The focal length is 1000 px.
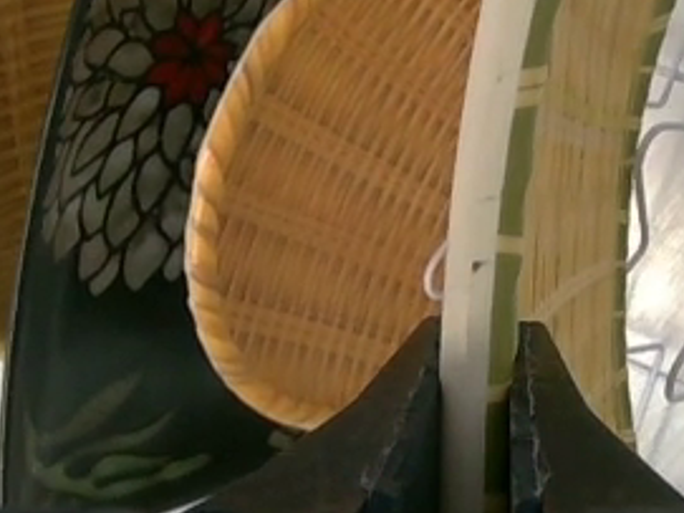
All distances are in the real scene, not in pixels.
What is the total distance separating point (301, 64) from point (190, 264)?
0.205 ft

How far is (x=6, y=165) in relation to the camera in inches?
12.38

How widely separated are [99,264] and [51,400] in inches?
1.54

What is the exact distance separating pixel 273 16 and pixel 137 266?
8.8 cm

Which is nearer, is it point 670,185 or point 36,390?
point 36,390

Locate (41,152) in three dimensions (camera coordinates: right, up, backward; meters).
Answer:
(-0.070, 0.025, -0.252)

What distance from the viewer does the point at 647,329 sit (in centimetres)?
38.6

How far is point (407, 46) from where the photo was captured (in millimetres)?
314

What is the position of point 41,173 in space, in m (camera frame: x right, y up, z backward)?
(-0.071, 0.020, -0.254)

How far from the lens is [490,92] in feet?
0.35

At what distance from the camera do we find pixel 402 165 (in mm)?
334

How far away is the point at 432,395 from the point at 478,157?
2.9cm

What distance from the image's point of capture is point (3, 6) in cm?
29.7

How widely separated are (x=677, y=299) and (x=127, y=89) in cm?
22.2

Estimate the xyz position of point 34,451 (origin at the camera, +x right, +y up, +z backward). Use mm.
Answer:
(-82, -52, -288)

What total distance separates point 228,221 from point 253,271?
0.070 feet

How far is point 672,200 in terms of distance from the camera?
37.5 centimetres

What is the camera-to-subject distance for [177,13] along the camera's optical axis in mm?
285

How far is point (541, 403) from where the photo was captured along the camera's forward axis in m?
0.11
